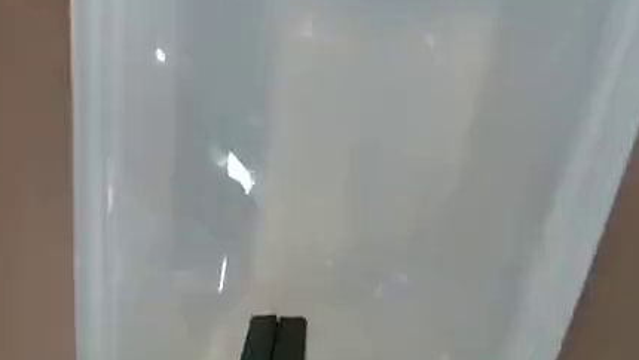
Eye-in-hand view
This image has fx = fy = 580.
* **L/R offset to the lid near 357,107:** Right 28 millimeters.
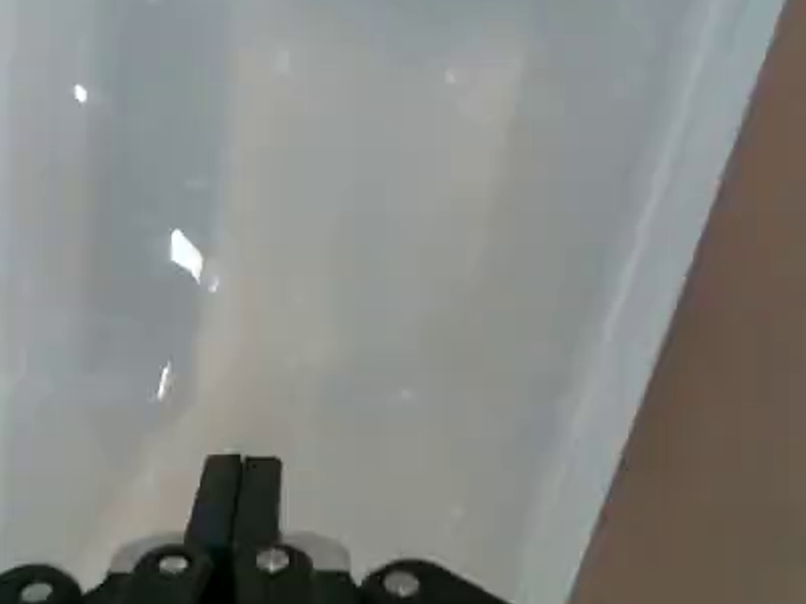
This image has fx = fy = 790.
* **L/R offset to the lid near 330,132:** Right 21 millimeters.
